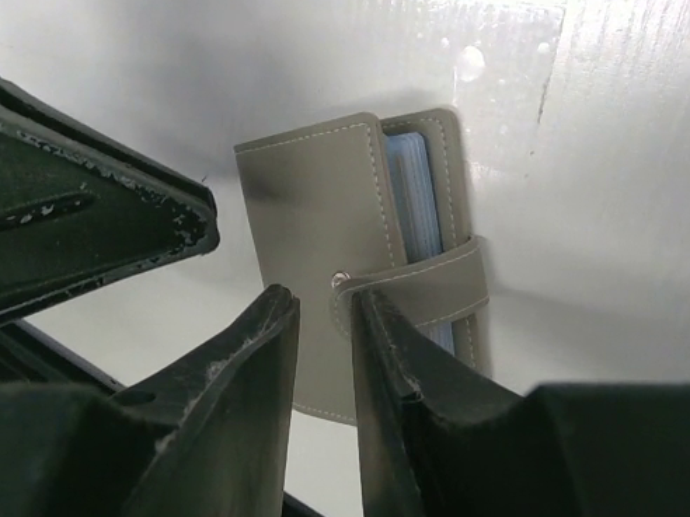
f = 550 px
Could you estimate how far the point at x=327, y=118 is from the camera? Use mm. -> Maybe 197 millimetres.
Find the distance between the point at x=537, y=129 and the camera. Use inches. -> Depth: 6.4 inches.
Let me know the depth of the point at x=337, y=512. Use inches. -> Roughly 9.6 inches from the viewpoint.
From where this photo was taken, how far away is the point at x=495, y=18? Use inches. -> The point at x=495, y=18 sits about 6.3 inches away.
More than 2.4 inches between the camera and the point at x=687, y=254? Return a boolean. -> true
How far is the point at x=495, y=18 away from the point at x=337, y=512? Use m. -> Straight line: 0.205 metres.
